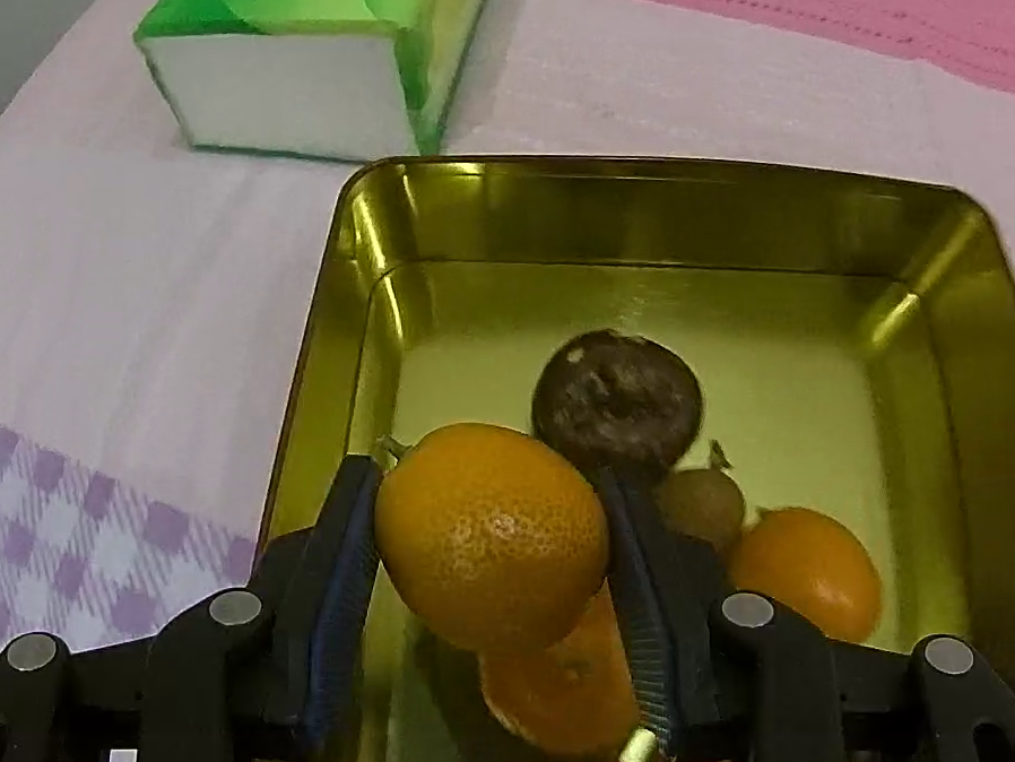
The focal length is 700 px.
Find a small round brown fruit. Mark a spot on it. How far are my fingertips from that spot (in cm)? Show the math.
Where the fingertips would meet: pixel (486, 480), depth: about 13.1 cm
Small round brown fruit: pixel (613, 399), depth: about 16.3 cm
Forward = object depth - fingertip depth = 16.3 - 13.1 = 3.2 cm
Right of the fingertips: about 3.0 cm
Down from the fingertips: about -1.1 cm
Distance = sqrt(forward^2 + right^2 + down^2) = sqrt(3.2^2 + 3.0^2 + (-1.1)^2) = 4.5 cm
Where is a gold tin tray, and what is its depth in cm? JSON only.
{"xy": [846, 318], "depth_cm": 19.4}
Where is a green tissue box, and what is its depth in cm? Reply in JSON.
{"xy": [318, 27], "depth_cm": 18.9}
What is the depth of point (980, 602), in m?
0.14
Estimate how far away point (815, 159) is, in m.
0.23
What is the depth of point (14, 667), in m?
0.06
